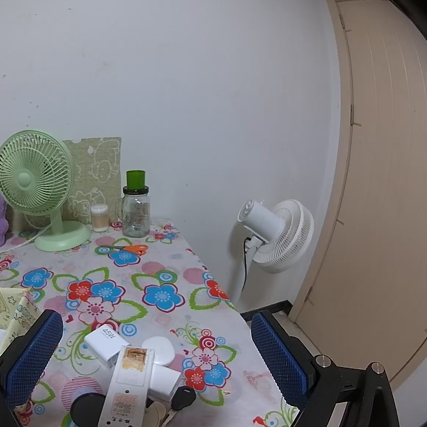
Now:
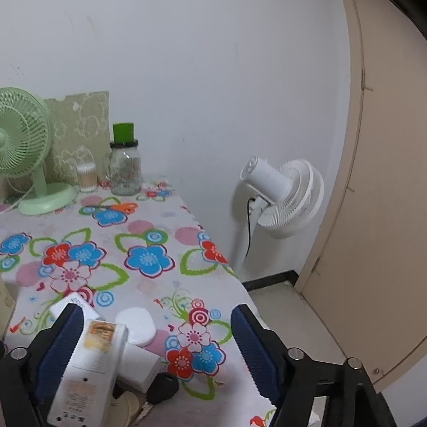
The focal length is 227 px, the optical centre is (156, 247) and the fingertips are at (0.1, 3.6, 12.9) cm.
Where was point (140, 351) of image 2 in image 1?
[165, 370]
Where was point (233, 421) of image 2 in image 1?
[240, 421]
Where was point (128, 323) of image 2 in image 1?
[155, 348]
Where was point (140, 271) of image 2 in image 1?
[157, 306]
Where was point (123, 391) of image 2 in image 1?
[153, 401]
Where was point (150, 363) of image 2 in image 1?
[174, 379]
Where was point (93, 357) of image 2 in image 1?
[131, 374]
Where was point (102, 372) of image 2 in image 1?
[140, 385]
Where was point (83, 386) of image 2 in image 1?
[126, 396]
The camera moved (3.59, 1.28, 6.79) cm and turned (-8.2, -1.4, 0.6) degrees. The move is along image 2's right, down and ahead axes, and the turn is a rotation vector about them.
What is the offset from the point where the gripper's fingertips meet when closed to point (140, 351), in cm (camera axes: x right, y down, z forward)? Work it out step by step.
In image 1: (165, 370)
Lens distortion: too large to triangulate
Depth by eye: about 21.1 cm
Right of the camera: about -1.6 cm
Down from the camera: about 10.6 cm
Offset = (right, down, depth) - fingertips = (-1.6, 10.6, 21.1) - (0.1, 3.6, 12.9) = (-1.7, 7.0, 8.2) cm
If I closed now, would that point be between the fingertips? no
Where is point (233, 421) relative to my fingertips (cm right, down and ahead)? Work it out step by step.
In image 1: (240, 421)
Lens distortion: too large to triangulate
Depth by eye: about 16.5 cm
Right of the camera: about 7.6 cm
Down from the camera: about 17.3 cm
Offset = (right, down, depth) - fingertips = (7.6, 17.3, 16.5) - (0.1, 3.6, 12.9) = (7.5, 13.7, 3.6) cm
If I closed now, would that point be between the fingertips? no
